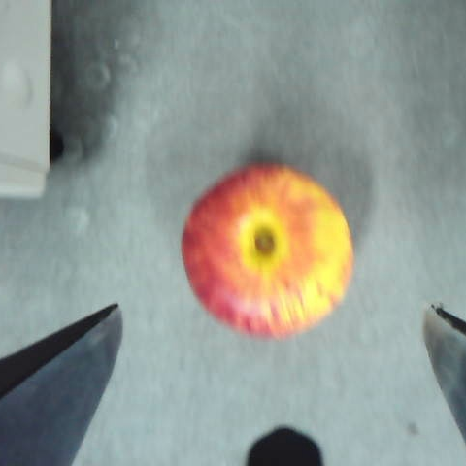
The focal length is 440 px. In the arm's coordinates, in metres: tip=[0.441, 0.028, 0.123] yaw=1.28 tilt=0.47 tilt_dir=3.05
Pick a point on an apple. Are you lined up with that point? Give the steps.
Apple: at (267, 250)
Going straight down, the gripper lands at: (287, 304)
Offset right in the image ~ -0.009 m
Offset up in the image ~ 0.021 m
Image right, in the arm's axes = (cos(yaw), sin(yaw)) = (cos(1.28), sin(1.28)) = (0.287, 0.958)
Image up, in the arm's axes = (-sin(yaw), cos(yaw)) = (-0.958, 0.287)
Move = offset right * image right + offset up * image up = -0.009 * (0.287, 0.958) + 0.021 * (-0.958, 0.287) = (-0.023, -0.003) m
Target = tip + move = (0.441, 0.028) + (-0.023, -0.003) = (0.418, 0.025) m
Distance to move = sqrt((-0.023)**2 + (-0.003)**2) = 0.023 m
Lined up (within 0.02 m)? 0.023 >= 0.02, so no
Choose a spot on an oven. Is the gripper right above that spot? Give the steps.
Oven: at (3, 96)
Going straight down, the gripper lands at: (287, 304)
Offset right in the image ~ -0.115 m
Offset up in the image ~ 0.082 m
Image right, in the arm's axes = (cos(yaw), sin(yaw)) = (cos(1.28), sin(1.28)) = (0.287, 0.958)
Image up, in the arm's axes = (-sin(yaw), cos(yaw)) = (-0.958, 0.287)
Move = offset right * image right + offset up * image up = -0.115 * (0.287, 0.958) + 0.082 * (-0.958, 0.287) = (-0.112, -0.087) m
Target = tip + move = (0.441, 0.028) + (-0.112, -0.087) = (0.329, -0.059) m
Distance to move = sqrt((-0.112)**2 + (-0.087)**2) = 0.142 m
Lined up (within 0.02 m)? 0.142 >= 0.02, so no
